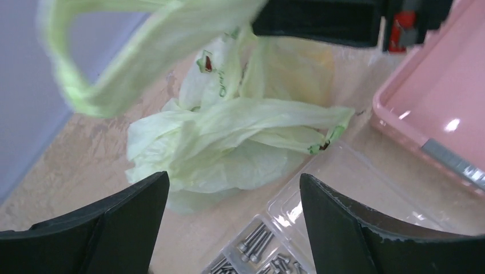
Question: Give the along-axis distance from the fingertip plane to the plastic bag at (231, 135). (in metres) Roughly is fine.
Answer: About 0.06 m

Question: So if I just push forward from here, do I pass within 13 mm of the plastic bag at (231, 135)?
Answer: Nope

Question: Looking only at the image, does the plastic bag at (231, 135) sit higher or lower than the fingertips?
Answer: Higher

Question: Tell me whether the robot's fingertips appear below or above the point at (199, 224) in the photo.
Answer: Above

